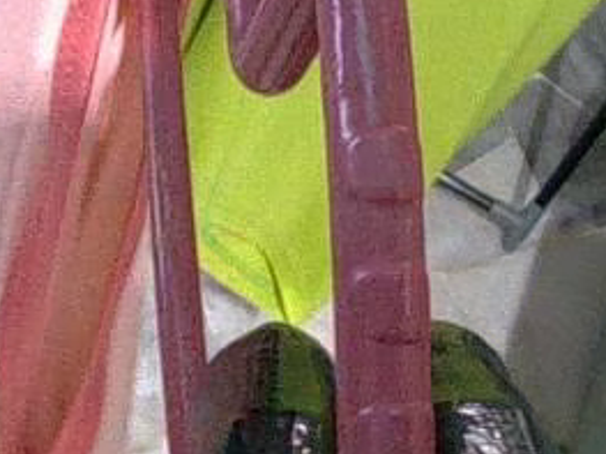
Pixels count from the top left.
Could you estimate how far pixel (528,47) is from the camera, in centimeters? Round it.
Estimated at 62cm.

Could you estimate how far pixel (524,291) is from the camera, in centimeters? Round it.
Estimated at 109cm.

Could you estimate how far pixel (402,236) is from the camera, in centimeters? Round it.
Estimated at 7cm.

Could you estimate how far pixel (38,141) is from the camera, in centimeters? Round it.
Estimated at 17cm.

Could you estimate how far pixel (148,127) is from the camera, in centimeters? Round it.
Estimated at 15cm.

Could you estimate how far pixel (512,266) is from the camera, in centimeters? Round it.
Estimated at 110cm.

